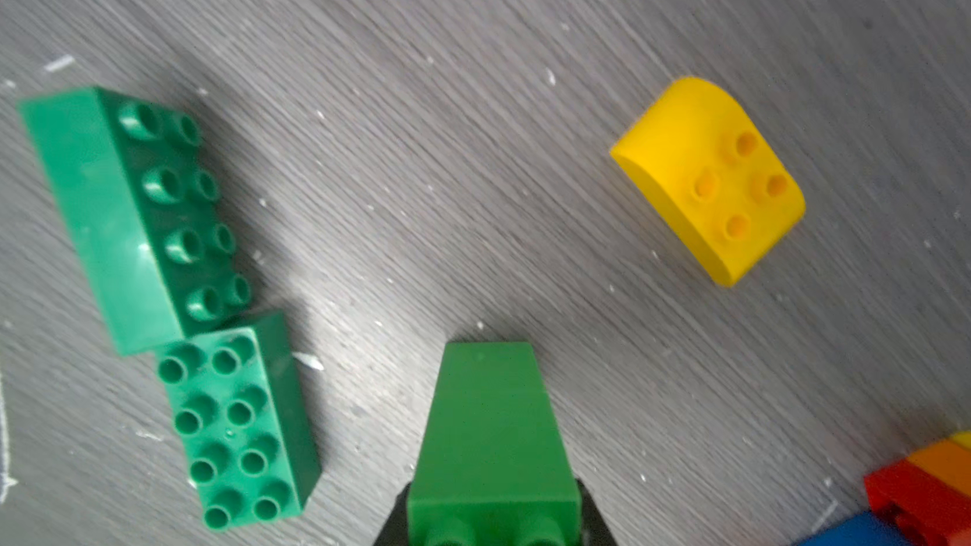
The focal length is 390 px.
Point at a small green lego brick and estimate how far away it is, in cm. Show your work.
Position in the image: (229, 373)
Opposite edges: (217, 330), (265, 522)
Span in pixels = √((265 - 217)² + (522 - 330)²) = 198 px
Actual span ≈ 6.0 cm
Distance = focal length × actual span / span in pixels = 390 × 6.0 / 198 = 11.8 cm
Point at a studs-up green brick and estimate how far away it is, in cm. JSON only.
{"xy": [135, 194], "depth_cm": 10.0}
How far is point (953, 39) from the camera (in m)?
0.136
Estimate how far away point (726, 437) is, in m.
0.156
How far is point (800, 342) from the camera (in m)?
0.151
